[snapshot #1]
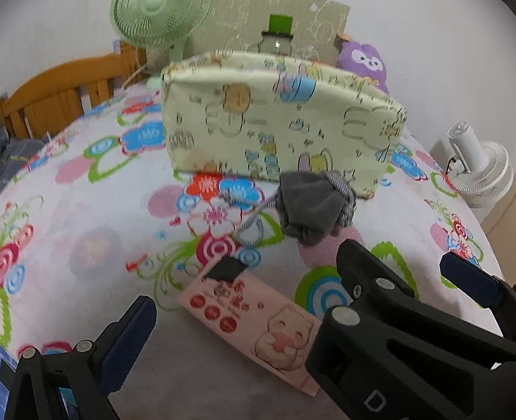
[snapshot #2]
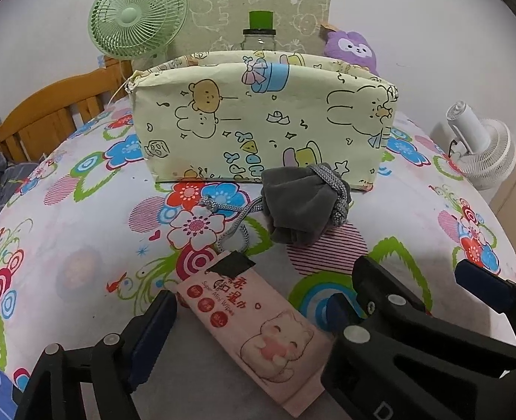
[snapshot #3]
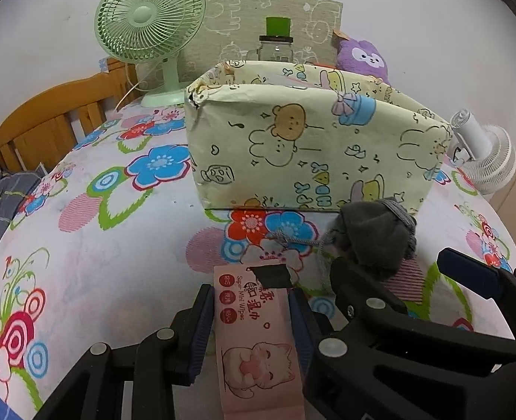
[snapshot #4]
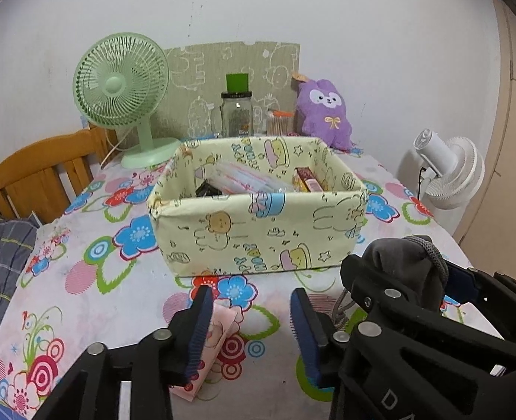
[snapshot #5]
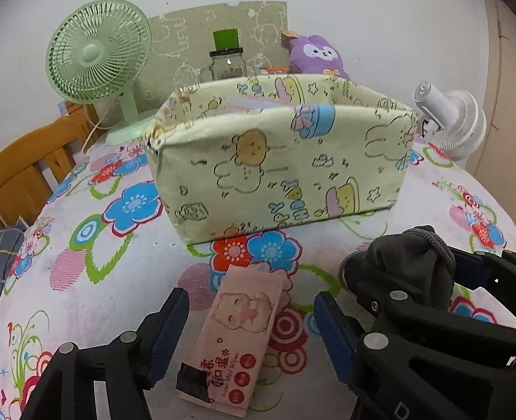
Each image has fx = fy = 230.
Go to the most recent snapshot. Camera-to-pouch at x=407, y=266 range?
Roughly 0.084 metres.
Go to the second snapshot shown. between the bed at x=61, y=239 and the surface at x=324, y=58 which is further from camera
The surface at x=324, y=58.
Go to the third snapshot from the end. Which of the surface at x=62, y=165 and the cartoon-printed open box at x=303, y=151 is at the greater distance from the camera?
It's the surface at x=62, y=165.
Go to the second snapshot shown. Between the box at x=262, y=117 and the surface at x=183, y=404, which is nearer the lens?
It looks like the surface at x=183, y=404 is nearer.
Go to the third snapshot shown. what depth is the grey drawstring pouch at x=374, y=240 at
Close to 0.126 metres.
